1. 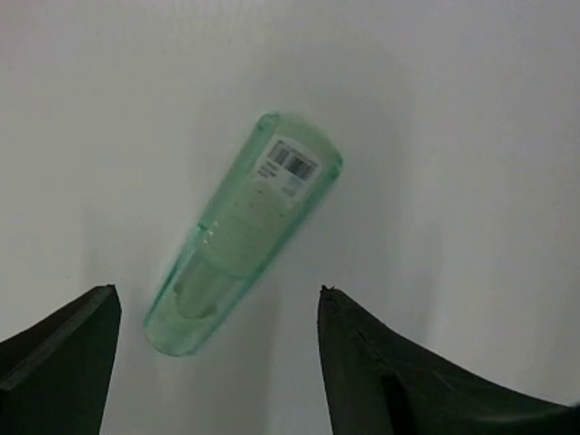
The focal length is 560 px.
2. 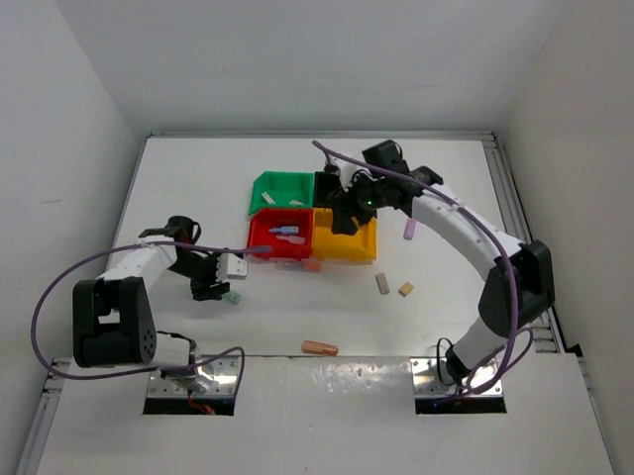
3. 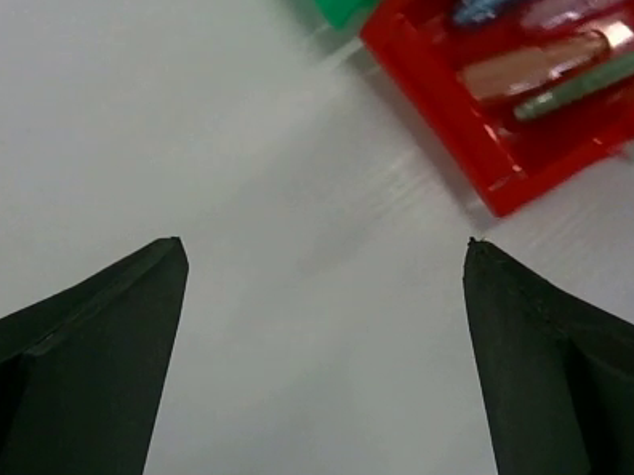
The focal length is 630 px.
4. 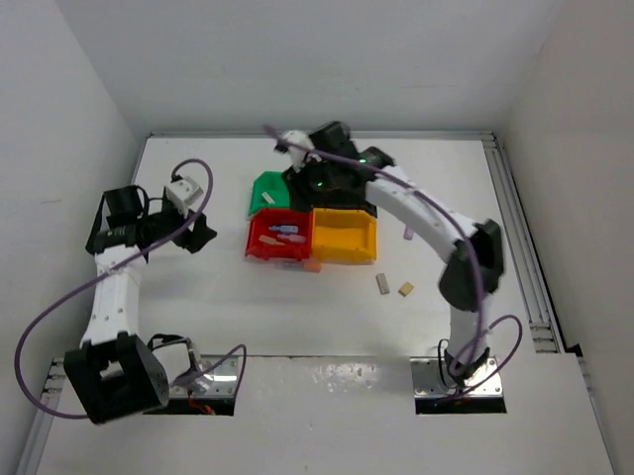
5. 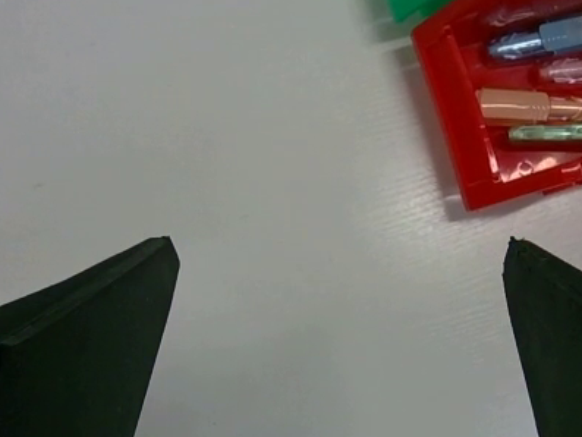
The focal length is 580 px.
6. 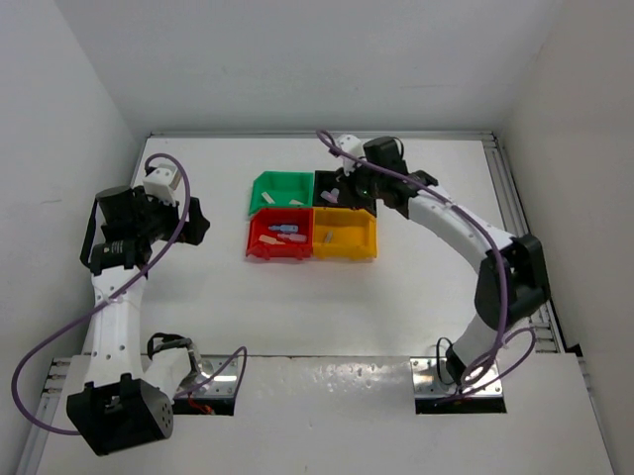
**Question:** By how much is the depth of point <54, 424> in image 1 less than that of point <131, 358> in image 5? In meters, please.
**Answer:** 0.033

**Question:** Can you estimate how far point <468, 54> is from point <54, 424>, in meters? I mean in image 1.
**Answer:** 0.141

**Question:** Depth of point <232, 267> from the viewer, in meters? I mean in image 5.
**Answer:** 0.365

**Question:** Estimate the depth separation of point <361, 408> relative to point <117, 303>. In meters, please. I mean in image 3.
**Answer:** 0.212

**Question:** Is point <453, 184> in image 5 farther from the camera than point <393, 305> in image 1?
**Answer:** Yes.

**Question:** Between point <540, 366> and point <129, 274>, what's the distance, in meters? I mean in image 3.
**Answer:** 0.077

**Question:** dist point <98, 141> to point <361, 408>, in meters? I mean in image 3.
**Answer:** 0.197

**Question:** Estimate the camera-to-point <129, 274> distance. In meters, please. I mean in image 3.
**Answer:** 0.124

